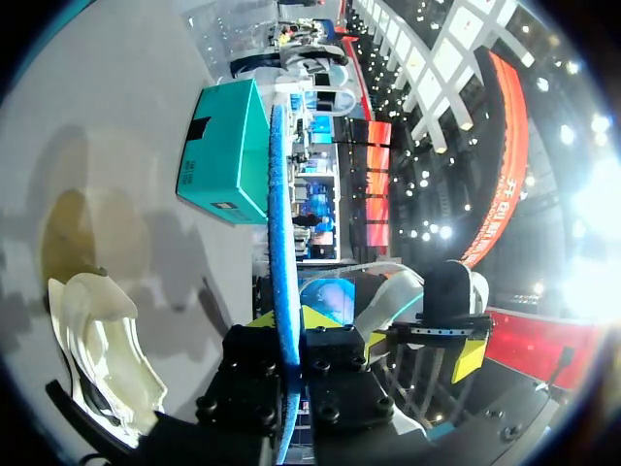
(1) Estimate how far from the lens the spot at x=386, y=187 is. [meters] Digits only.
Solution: 6.84
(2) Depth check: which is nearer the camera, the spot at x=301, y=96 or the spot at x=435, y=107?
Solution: spot at x=435, y=107
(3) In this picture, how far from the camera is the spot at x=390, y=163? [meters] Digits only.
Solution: 6.79
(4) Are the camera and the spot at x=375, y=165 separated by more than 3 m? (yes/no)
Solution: Yes.
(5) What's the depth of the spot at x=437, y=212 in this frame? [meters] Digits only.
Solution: 4.90
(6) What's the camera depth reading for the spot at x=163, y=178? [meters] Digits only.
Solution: 0.31
